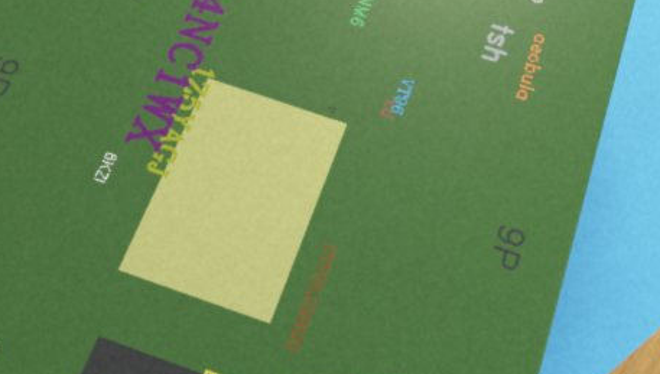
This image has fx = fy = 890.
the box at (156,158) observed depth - 222 mm
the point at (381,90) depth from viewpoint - 231 mm
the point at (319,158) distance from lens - 223 mm
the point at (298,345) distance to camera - 206 mm
